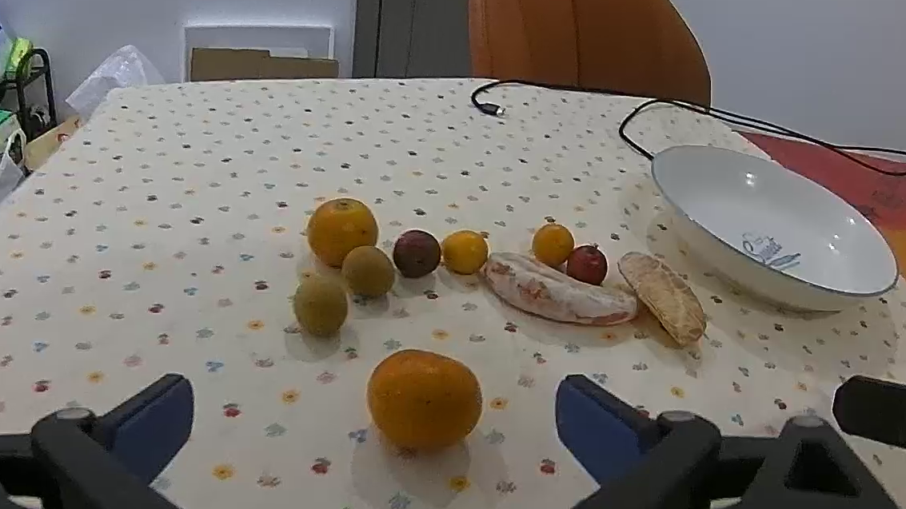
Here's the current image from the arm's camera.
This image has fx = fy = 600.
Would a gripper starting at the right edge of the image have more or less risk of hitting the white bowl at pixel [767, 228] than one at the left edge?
More
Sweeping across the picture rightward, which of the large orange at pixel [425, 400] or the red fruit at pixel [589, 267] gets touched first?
The large orange
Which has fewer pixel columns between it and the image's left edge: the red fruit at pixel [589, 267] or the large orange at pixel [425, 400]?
The large orange
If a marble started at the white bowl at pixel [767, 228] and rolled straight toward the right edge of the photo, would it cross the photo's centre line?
No
